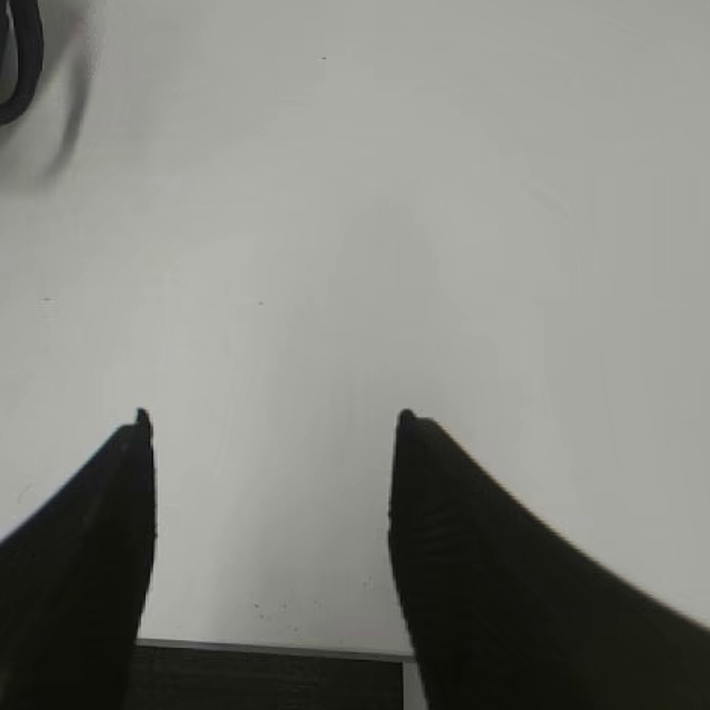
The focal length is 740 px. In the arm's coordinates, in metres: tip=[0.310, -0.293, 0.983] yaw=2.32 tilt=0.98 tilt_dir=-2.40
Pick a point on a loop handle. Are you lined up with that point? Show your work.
Loop handle: pixel (21, 65)
Spot straight below the gripper: (259, 660)
Error right in the image ≈ -0.126 m
Error up in the image ≈ 0.284 m
Image right, in the arm's axes = (cos(yaw), sin(yaw)) = (cos(2.32), sin(2.32)) = (-0.681, 0.732)
Image up, in the arm's axes = (-sin(yaw), cos(yaw)) = (-0.732, -0.681)
Move = error right × image right + error up × image up = -0.126 × (-0.681, 0.732) + 0.284 × (-0.732, -0.681) = (-0.122, -0.286) m
Goal = tip + move = (0.310, -0.293) + (-0.122, -0.286) = (0.188, -0.579) m
Distance to move = √((-0.122)² + (-0.286)²) = 0.311 m
Lined up (within 0.02 m)? 0.311 ≥ 0.02, so no
